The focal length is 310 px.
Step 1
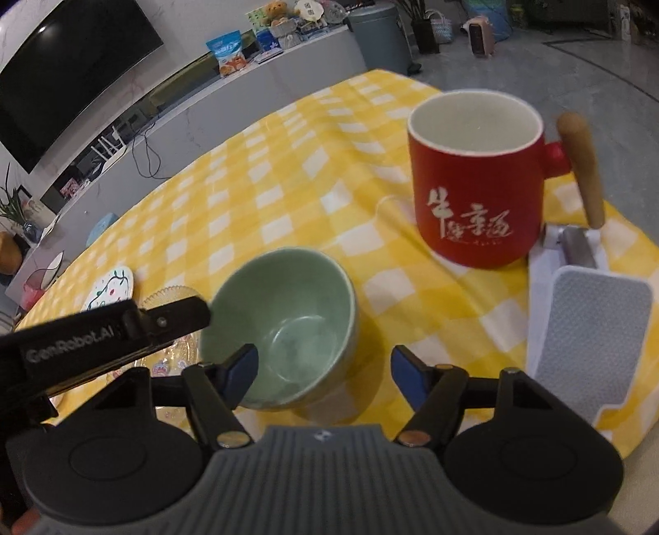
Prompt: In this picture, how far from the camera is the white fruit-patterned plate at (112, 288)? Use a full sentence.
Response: The white fruit-patterned plate at (112, 288) sits 347 mm from the camera.

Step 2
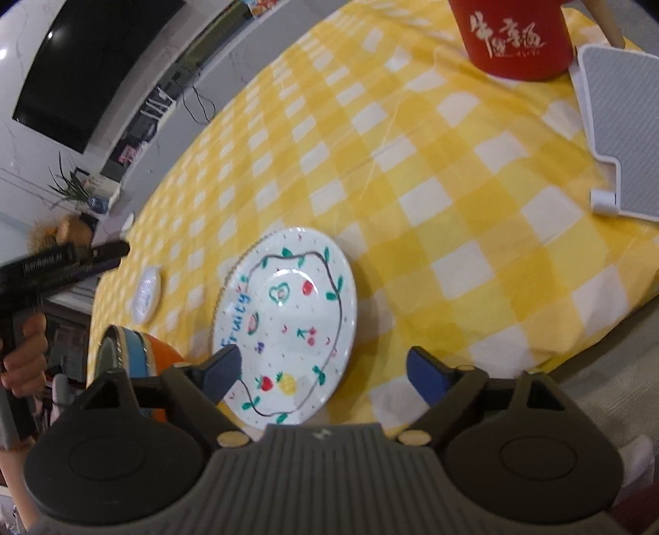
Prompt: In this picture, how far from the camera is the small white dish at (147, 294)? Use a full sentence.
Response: Seen from the camera, the small white dish at (147, 294) lies at a depth of 430 mm.

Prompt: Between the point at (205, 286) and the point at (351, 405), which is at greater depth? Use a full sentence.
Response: Of the pair the point at (205, 286) and the point at (351, 405), the one farther out is the point at (205, 286).

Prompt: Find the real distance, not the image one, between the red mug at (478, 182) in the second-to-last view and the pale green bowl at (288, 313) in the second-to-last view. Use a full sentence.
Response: The vector from the red mug at (478, 182) in the second-to-last view to the pale green bowl at (288, 313) in the second-to-last view has a length of 143 mm.

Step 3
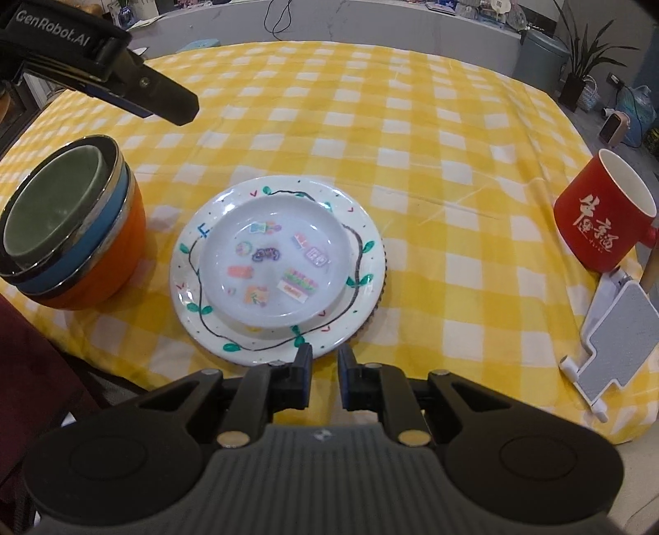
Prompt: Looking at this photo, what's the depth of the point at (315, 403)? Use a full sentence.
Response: The image puts the point at (315, 403) at a depth of 171 mm.

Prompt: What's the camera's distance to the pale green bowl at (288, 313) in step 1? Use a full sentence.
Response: The estimated depth of the pale green bowl at (288, 313) in step 1 from the camera is 208 mm.

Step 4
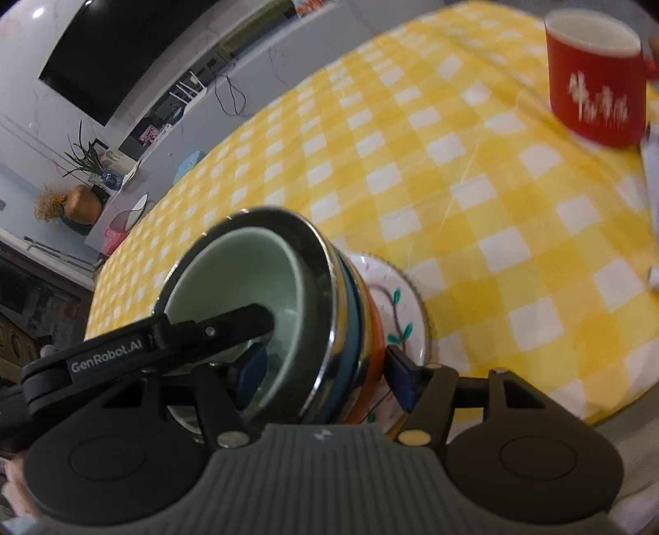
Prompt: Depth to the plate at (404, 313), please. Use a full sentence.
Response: In this image, the depth of the plate at (404, 313) is roughly 208 mm.

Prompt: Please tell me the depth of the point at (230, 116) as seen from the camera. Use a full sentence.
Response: The distance from the camera to the point at (230, 116) is 1591 mm.

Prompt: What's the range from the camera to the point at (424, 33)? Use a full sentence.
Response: The depth of the point at (424, 33) is 362 mm.

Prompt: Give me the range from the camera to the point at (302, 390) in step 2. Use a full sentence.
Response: The camera's distance to the point at (302, 390) in step 2 comes out to 196 mm.

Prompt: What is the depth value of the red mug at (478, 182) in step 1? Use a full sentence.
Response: As far as I can tell, the red mug at (478, 182) in step 1 is 131 mm from the camera.

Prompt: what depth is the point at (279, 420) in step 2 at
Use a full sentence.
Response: As far as I can tell, the point at (279, 420) in step 2 is 193 mm from the camera.

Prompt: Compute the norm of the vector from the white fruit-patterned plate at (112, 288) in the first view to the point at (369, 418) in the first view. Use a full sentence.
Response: As the crow flies, the white fruit-patterned plate at (112, 288) in the first view to the point at (369, 418) in the first view is 371 mm.

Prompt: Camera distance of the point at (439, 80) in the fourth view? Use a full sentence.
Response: The point at (439, 80) in the fourth view appears at a camera distance of 293 mm.

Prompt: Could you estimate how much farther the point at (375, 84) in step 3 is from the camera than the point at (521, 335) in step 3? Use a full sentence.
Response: Along the optical axis, the point at (375, 84) in step 3 is offset behind the point at (521, 335) in step 3 by 163 mm.

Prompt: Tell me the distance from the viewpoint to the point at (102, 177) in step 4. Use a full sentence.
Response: From the lens, the point at (102, 177) in step 4 is about 1819 mm away.

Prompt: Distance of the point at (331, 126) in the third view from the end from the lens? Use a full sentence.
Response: Seen from the camera, the point at (331, 126) in the third view from the end lies at a depth of 281 mm.

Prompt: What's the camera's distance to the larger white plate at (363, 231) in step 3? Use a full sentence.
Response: The larger white plate at (363, 231) in step 3 lies at roughly 207 mm from the camera.

